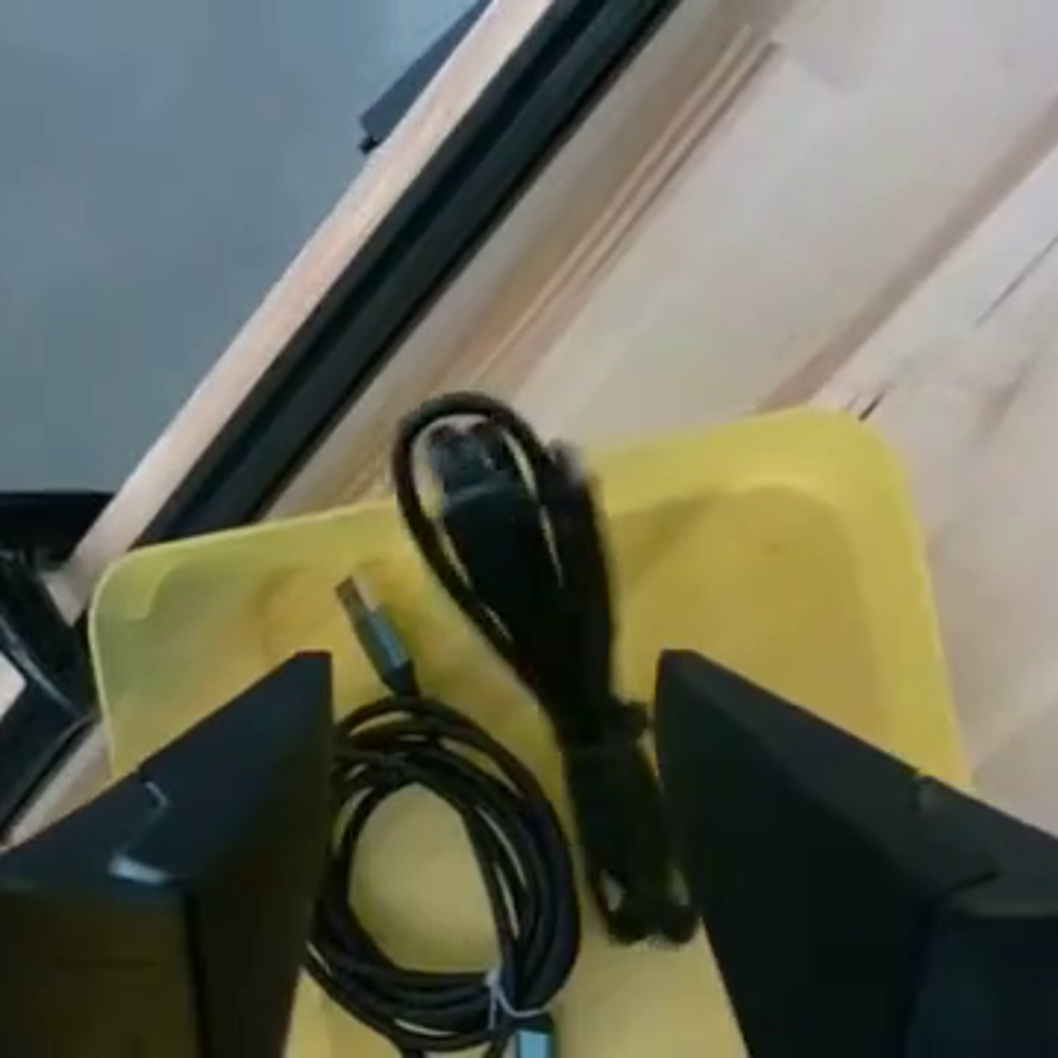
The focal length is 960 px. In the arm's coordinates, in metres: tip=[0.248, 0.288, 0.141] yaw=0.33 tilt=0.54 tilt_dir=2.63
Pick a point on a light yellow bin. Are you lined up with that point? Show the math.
Light yellow bin: pixel (756, 509)
Where the gripper would land: (681, 631)
Offset right in the picture ≈ 0.019 m
Offset up in the picture ≈ 0.031 m
Picture right, in the arm's axes = (cos(yaw), sin(yaw)) = (cos(0.33), sin(0.33)) = (0.946, 0.324)
Picture up, in the arm's axes = (-sin(yaw), cos(yaw)) = (-0.324, 0.946)
Move = offset right * picture right + offset up * picture up = 0.019 * (0.946, 0.324) + 0.031 * (-0.324, 0.946) = (0.008, 0.035) m
New position = tip + move = (0.248, 0.288) + (0.008, 0.035) = (0.256, 0.323) m
Length of the move = sqrt(0.008^2 + 0.035^2) = 0.036 m
Lined up (within 0.02 m)? 0.036 >= 0.02, so no
